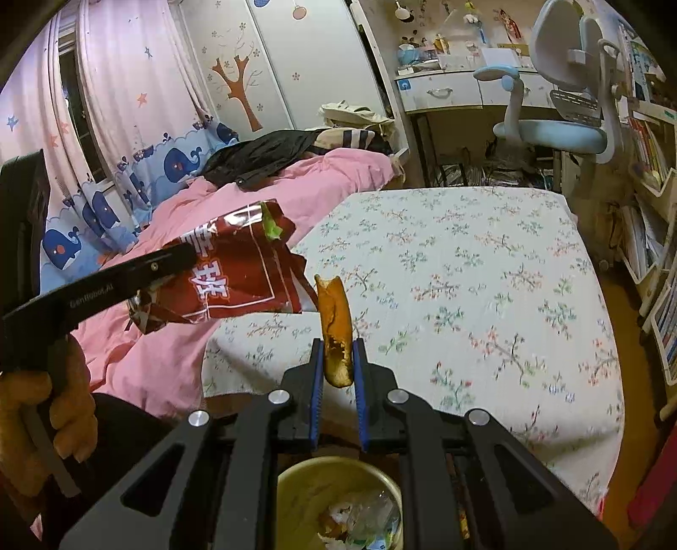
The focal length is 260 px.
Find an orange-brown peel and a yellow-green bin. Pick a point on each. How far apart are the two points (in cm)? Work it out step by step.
Orange-brown peel: pixel (334, 322), depth ≈ 12.3 cm
Yellow-green bin: pixel (339, 504), depth ≈ 40.2 cm
Gap across the image ≈ 44.5 cm
Depth gap = 40.2 − 12.3 = 27.9 cm
Total distance = √(gap across the image² + depth gap²) = √(44.5² + 27.9²) = 52.5 cm
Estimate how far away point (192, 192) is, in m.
1.210
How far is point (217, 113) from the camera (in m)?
1.449
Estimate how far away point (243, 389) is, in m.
0.346
